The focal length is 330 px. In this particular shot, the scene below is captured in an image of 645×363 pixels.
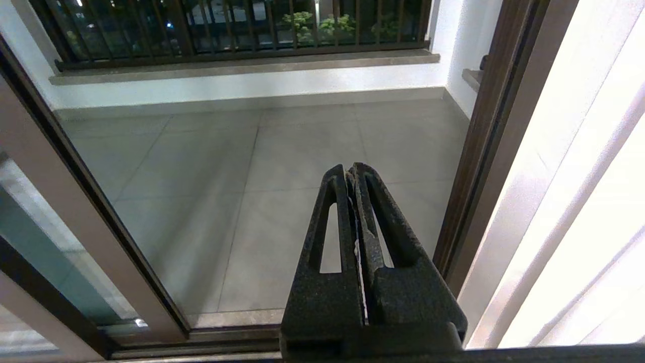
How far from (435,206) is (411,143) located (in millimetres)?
369

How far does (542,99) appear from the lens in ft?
1.677

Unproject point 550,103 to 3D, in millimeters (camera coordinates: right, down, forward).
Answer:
(355, -126, 498)

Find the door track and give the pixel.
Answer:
[201,333]

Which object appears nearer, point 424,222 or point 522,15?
point 522,15

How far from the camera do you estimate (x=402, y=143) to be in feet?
4.891

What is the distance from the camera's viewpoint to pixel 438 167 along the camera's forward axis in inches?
54.00

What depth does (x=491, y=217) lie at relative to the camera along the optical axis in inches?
27.90

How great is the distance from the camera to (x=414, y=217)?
3.958 ft

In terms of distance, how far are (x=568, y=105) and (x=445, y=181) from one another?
0.870 metres

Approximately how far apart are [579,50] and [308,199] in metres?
1.000

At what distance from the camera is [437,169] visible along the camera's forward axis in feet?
4.486

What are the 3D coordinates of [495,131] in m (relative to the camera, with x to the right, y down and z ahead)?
(0.324, -0.098, 0.607)

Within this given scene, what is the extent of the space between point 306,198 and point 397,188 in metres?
0.372

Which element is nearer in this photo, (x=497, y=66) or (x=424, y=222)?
(x=497, y=66)

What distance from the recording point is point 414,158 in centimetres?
141.7

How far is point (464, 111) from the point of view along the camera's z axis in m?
1.652
